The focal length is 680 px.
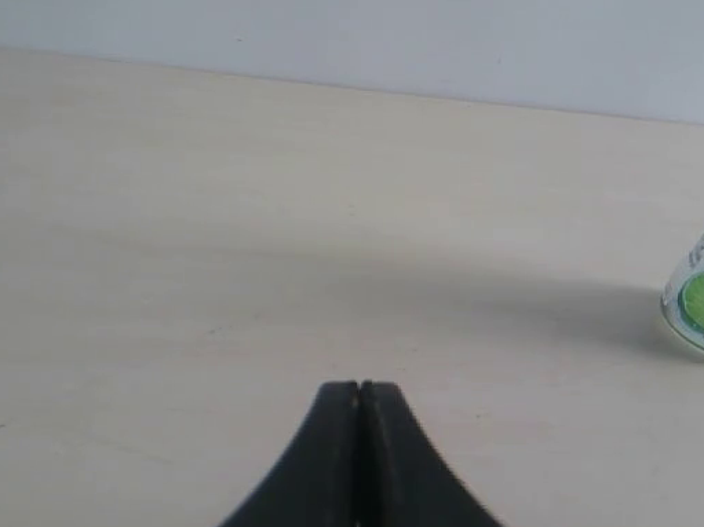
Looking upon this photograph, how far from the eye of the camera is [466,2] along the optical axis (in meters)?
0.62

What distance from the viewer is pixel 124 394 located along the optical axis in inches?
13.18

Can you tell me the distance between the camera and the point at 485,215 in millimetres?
512

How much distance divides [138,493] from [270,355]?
0.326ft

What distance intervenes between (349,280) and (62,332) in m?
0.17

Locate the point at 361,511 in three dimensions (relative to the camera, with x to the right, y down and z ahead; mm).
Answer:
(1, 37, 102)

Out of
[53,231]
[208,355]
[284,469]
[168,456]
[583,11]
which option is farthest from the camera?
[583,11]

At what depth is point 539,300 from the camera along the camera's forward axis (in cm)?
43.7

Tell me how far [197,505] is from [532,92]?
53.2 cm

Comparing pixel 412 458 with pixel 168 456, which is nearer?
pixel 412 458

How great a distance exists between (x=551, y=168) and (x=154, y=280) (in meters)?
0.35

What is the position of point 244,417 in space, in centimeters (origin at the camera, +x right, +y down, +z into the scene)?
(-5.2, 7.5, 33.2)

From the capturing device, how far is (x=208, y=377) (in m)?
0.35

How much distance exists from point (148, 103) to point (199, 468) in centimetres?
36.8

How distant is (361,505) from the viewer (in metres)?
0.10

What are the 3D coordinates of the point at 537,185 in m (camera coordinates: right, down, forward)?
(0.154, -0.065, 0.560)

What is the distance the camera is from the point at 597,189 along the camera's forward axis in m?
0.57

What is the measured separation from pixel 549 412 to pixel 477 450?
0.05 metres

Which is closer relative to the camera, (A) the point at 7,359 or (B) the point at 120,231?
(A) the point at 7,359

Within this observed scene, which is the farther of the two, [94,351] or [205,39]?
[205,39]

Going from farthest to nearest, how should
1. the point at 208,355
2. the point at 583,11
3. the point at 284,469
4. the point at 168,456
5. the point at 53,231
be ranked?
the point at 583,11
the point at 53,231
the point at 208,355
the point at 168,456
the point at 284,469

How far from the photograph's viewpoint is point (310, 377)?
359 millimetres

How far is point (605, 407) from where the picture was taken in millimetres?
370
